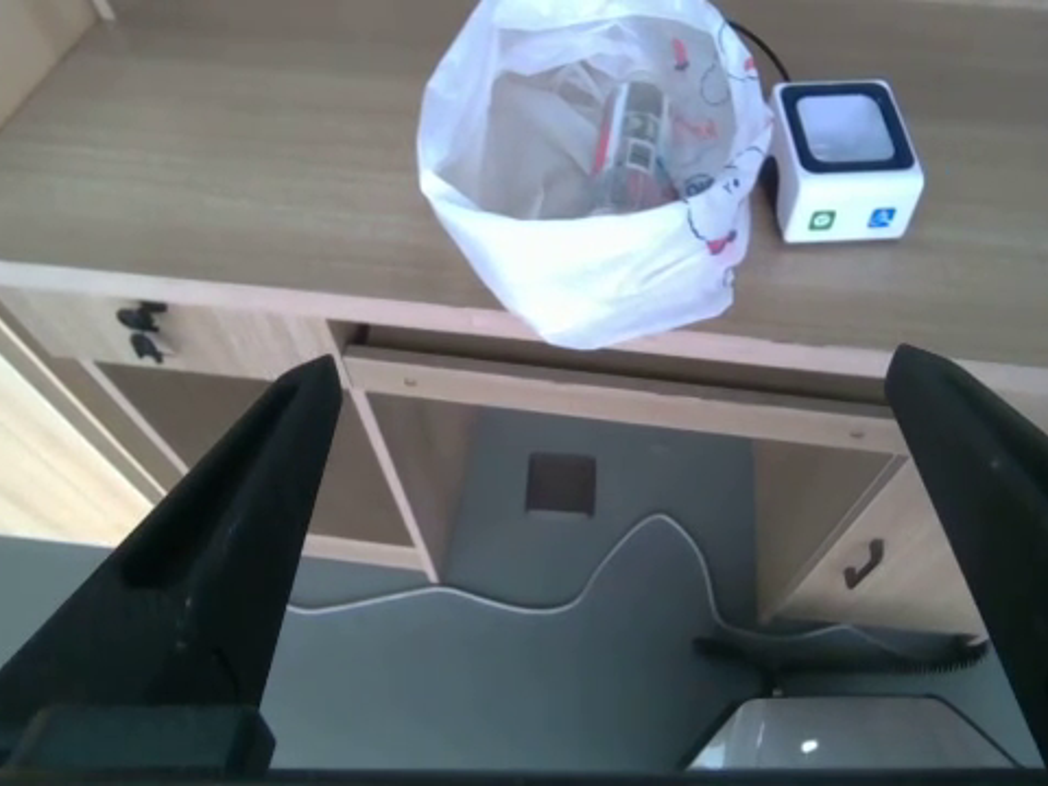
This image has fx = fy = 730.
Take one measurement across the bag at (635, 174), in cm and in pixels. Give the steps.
True size: about 20.6 cm
Edge pixels: (418, 174), (756, 174)
Size in pixels = 756 - 418 = 338 px
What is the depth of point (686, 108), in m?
0.541
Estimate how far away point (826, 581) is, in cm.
85.3
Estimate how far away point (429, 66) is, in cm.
63.4
